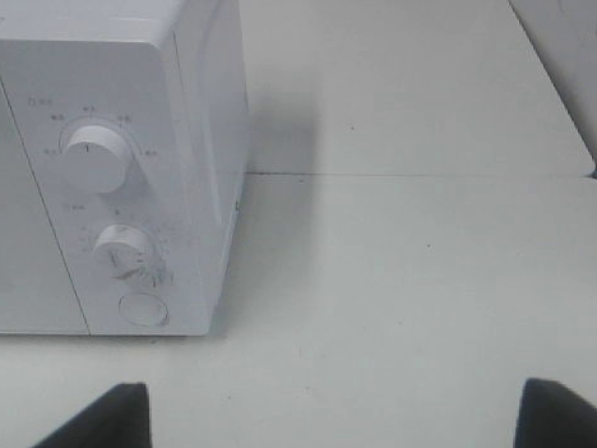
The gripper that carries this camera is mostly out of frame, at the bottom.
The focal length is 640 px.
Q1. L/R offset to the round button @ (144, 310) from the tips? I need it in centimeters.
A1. 13.3 cm to the left.

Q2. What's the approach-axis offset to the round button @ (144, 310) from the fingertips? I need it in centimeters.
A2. Approx. 33.4 cm.

